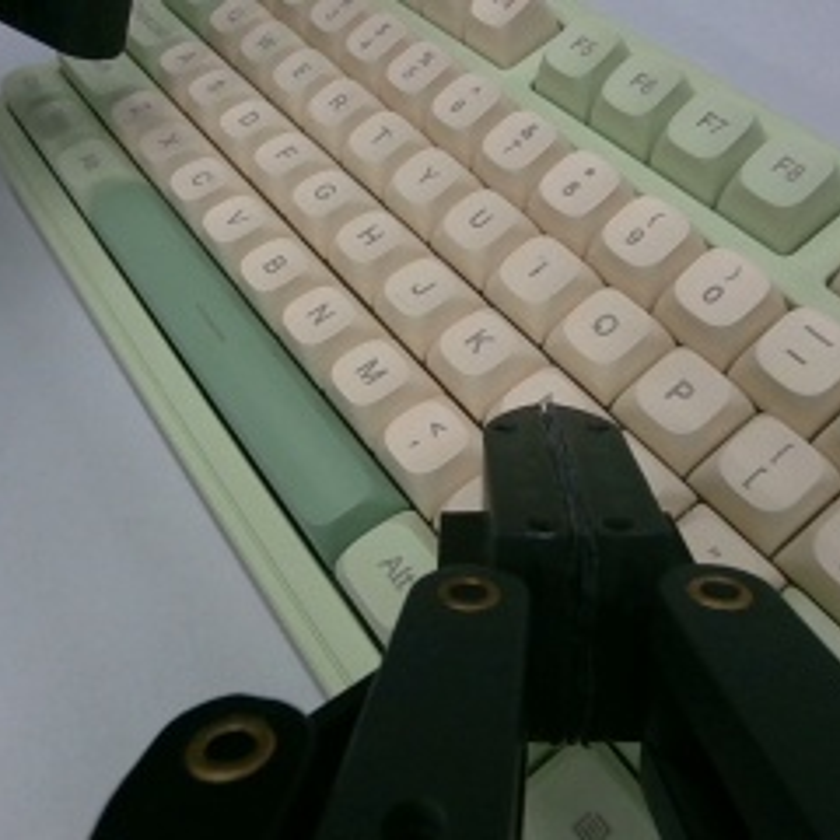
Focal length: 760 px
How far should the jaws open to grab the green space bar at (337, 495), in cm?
around 1.7 cm

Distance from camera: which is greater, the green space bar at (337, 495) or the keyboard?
the keyboard

